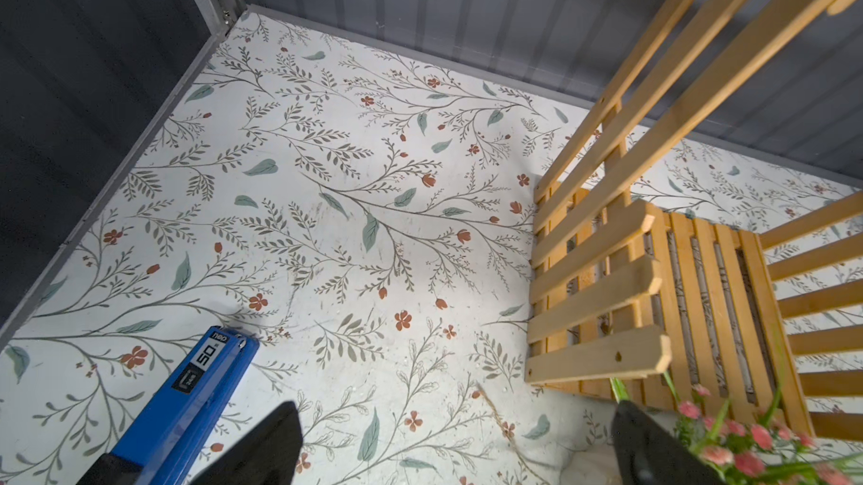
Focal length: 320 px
up or down in the cam view to aim at the pink plant at 747,462
Answer:
Down.
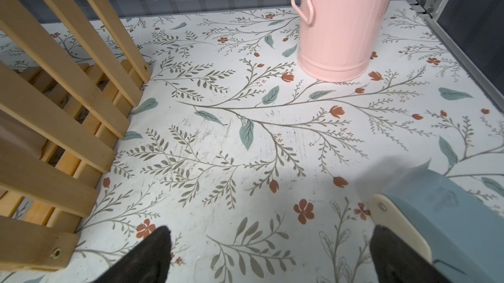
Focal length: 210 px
up or down in the cam view to aim at the blue stapler
Answer:
Down.
